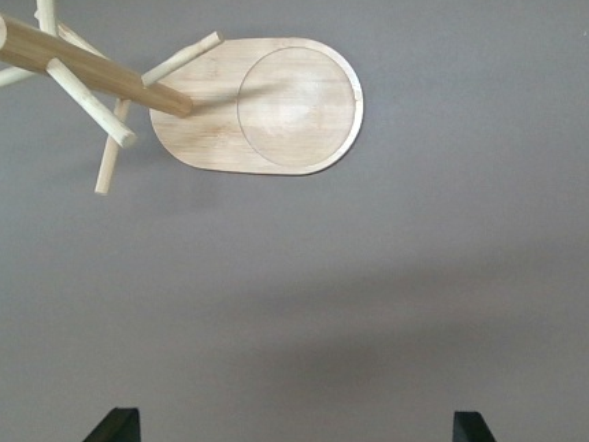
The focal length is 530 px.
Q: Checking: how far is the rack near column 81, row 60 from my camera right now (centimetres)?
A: Looks like 34.0 centimetres.
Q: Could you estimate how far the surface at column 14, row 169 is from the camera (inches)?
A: The depth is 23.3 inches.
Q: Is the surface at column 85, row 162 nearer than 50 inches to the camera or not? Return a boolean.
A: true
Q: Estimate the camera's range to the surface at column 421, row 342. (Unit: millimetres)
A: About 550 millimetres from the camera.
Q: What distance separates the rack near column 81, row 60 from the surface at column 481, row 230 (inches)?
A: Somewhere around 15.4 inches.
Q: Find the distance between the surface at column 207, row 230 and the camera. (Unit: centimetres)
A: Its depth is about 57.0 centimetres.
